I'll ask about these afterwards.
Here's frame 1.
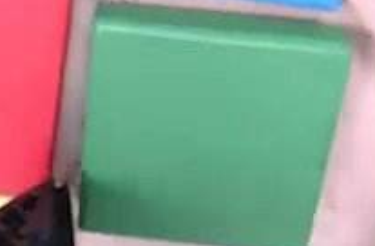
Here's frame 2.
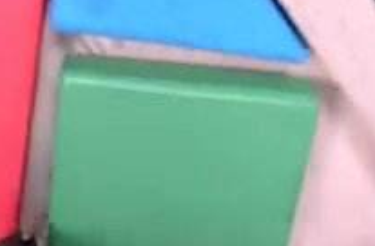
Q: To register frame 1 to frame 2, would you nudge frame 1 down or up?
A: down
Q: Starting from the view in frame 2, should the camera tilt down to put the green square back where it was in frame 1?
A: yes
